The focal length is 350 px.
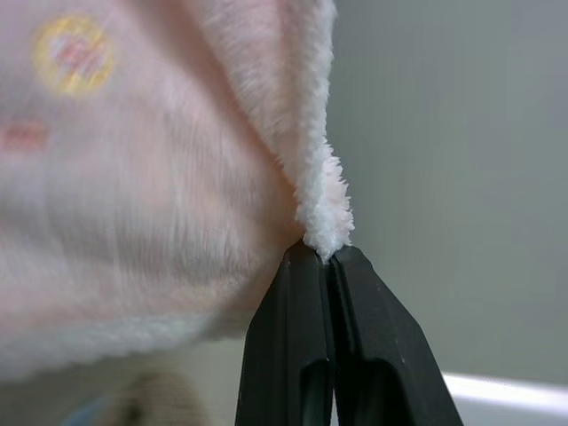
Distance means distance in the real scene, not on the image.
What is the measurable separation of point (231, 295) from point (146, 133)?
0.049m

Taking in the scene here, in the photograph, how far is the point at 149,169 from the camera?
90 millimetres

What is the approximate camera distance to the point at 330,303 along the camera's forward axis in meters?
0.077

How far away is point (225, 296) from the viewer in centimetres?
9.5

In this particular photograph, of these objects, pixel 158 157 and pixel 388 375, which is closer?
pixel 388 375

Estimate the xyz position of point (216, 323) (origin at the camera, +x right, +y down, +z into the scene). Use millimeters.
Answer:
(-17, 31, 97)

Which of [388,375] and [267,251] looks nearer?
[388,375]

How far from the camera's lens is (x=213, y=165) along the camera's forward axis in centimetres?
9.2

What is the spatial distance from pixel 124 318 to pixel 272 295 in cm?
4.7

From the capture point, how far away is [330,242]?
84mm

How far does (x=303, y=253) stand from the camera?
0.082 meters

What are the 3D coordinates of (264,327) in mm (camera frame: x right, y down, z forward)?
(-3, 22, 68)

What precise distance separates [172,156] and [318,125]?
39 millimetres

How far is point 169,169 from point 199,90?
0.073ft

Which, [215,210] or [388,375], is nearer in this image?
[388,375]

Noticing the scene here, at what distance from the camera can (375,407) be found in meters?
0.063

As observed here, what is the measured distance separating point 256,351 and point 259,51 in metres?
0.066

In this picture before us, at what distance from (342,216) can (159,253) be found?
0.157 ft

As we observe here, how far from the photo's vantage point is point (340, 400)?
6.8 centimetres

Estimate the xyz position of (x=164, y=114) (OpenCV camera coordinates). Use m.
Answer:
(-0.030, -0.026, 0.092)

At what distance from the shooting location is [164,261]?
3.62 inches
